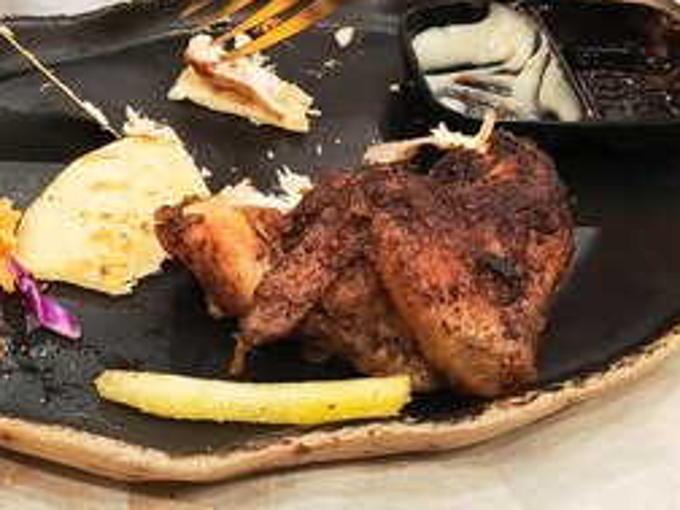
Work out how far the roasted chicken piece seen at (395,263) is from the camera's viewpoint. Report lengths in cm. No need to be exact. 63 cm
